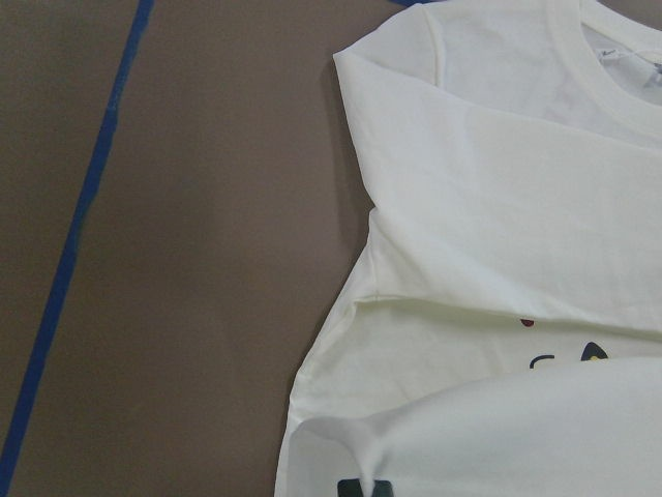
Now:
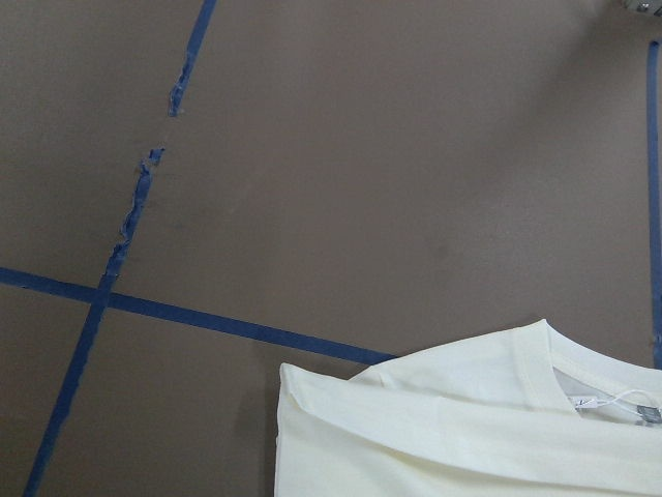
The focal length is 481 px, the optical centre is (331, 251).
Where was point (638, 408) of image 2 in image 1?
[654, 64]
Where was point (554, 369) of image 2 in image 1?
[582, 23]
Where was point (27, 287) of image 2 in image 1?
out of view
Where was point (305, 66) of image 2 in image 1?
out of view
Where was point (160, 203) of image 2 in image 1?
out of view
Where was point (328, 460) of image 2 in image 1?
[375, 80]
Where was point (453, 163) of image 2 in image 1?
out of view
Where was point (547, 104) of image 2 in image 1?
out of view
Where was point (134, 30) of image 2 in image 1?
out of view
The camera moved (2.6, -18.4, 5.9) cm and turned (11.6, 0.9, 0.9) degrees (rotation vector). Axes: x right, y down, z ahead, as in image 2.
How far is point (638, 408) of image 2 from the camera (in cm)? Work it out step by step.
Same point in image 1: (654, 64)
Lens distortion: small
With the camera's turn undone = (654, 64) rotated by (-11.6, -0.9, -0.9) degrees = (624, 166)
Parallax in y = 166 - 408 = -242 px
Pixels from centre = 166 - 251 = -85 px
Depth = (focal length * move down - pixels from centre * move ahead) / parallax = (481 * (-18.4) - (-85) * 5.9) / (-242) = (-8850.4 - (-501.5)) / (-242) = -8348.9 / (-242) = 34.5 cm
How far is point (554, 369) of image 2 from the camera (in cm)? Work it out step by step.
Same point in image 1: (582, 23)
Lens distortion: small
With the camera's turn undone = (582, 23) rotated by (-11.6, -0.9, -0.9) degrees = (553, 131)
Parallax in y = 131 - 369 = -238 px
Pixels from centre = 131 - 251 = -120 px
Depth = (focal length * move down - pixels from centre * move ahead) / parallax = (481 * (-18.4) - (-120) * 5.9) / (-238) = (-8850.4 - (-708)) / (-238) = -8142.4 / (-238) = 34.2 cm
